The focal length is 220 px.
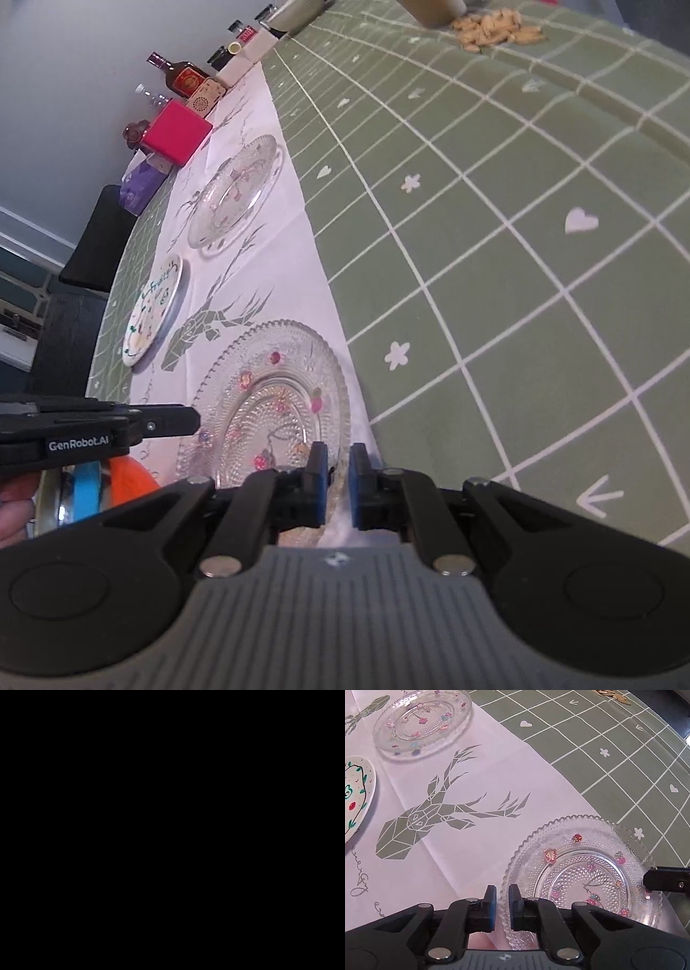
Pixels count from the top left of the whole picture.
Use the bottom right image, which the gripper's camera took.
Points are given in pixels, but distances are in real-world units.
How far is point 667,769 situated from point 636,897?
18.8 cm

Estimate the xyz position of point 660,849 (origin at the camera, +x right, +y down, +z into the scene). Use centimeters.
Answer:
(15.7, 2.0, 20.1)

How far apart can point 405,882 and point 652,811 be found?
272 millimetres

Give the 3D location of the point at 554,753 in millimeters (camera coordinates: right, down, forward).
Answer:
(44, -89, 242)

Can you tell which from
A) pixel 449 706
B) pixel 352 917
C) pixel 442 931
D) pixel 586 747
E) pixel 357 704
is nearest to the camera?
pixel 442 931

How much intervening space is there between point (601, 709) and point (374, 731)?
13.85 inches

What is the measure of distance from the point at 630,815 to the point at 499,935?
179mm

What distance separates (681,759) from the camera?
0.842ft

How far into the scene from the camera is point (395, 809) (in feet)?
0.689

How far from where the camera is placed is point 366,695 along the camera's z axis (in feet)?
1.030

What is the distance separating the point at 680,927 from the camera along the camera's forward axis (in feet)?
0.550

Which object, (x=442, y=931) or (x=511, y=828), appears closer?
(x=442, y=931)

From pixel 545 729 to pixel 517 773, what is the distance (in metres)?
0.082

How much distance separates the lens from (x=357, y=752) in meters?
0.248

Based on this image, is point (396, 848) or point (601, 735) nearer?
point (396, 848)

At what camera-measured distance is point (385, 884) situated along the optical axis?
0.179 meters

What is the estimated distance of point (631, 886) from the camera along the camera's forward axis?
185 millimetres

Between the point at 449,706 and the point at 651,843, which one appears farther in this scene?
the point at 449,706

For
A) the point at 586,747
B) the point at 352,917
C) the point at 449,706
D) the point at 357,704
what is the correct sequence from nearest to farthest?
the point at 352,917 < the point at 586,747 < the point at 449,706 < the point at 357,704

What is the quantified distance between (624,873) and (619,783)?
0.342ft

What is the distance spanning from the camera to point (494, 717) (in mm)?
266

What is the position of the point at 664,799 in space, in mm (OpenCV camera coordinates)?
(183, -39, 226)

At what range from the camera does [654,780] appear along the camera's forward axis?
236mm
